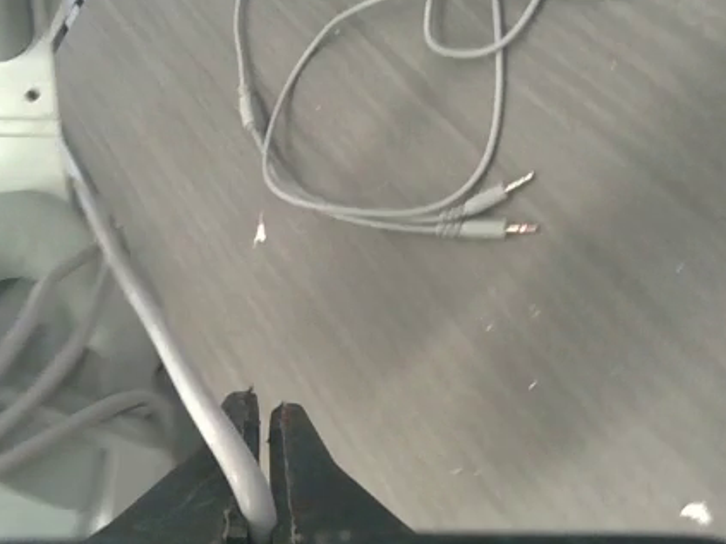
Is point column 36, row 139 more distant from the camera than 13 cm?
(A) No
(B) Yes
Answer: (B) Yes
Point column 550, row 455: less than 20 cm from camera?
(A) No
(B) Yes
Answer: (A) No
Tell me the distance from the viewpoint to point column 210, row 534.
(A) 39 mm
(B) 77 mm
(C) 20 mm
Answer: (B) 77 mm
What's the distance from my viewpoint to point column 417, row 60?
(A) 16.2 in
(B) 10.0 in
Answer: (A) 16.2 in
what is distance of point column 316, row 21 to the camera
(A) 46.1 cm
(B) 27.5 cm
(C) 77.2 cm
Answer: (A) 46.1 cm
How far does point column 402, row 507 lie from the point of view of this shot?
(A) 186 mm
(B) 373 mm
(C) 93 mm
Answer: (B) 373 mm
